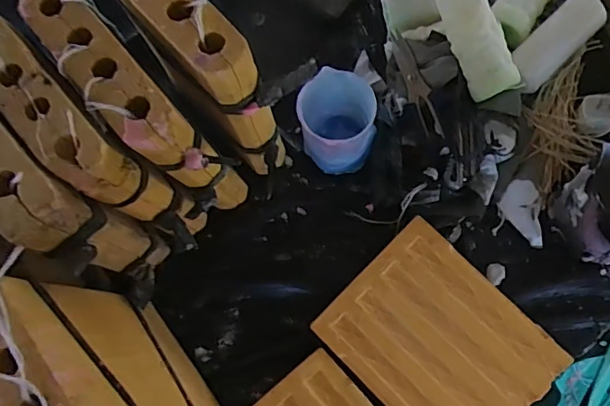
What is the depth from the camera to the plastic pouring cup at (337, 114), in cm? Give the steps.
Edges: (335, 68), (335, 175)
True size across the line of sight ≈ 11.2 cm
Size in pixels = 175 − 68 = 107 px
Focal length ≈ 510 px
Depth = focal length × true size / size in pixels = 510 × 11.2 / 107 = 53.4 cm
